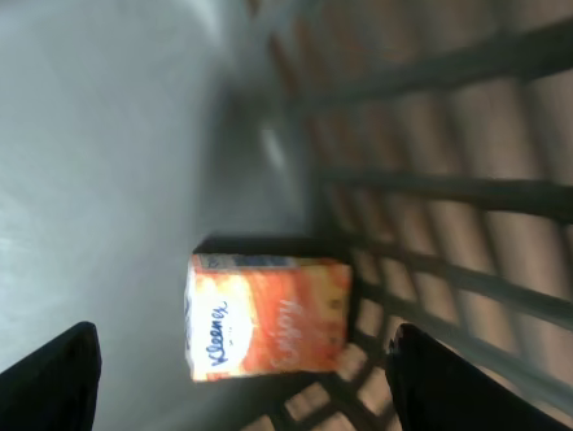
[INFO] TCP to the package along tool axis: 0.082 metres
[INFO] the package offset from gripper (L/R): right by 0.012 metres
